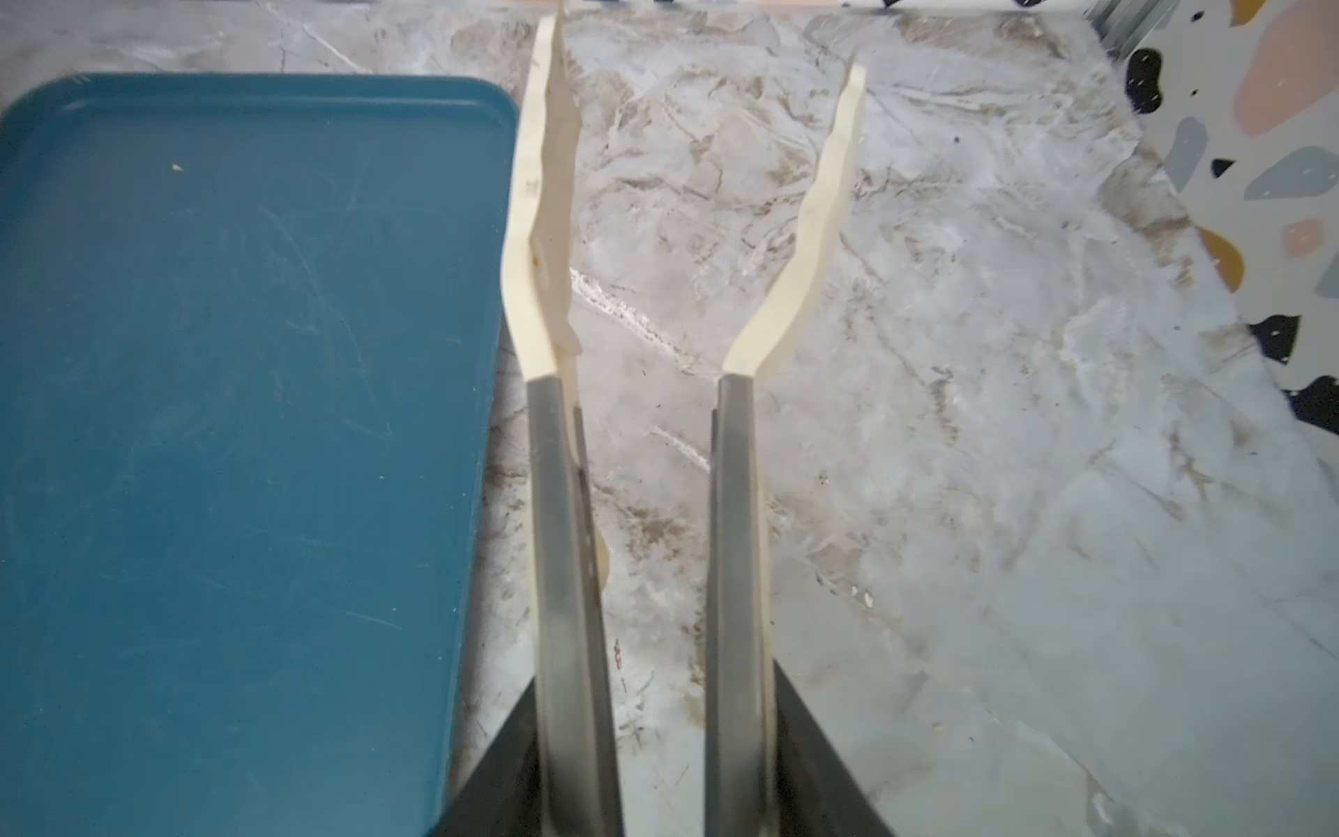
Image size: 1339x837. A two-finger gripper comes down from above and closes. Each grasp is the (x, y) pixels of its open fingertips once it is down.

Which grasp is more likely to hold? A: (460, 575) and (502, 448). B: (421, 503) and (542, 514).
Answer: B

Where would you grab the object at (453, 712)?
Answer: [[444, 536], [510, 535]]

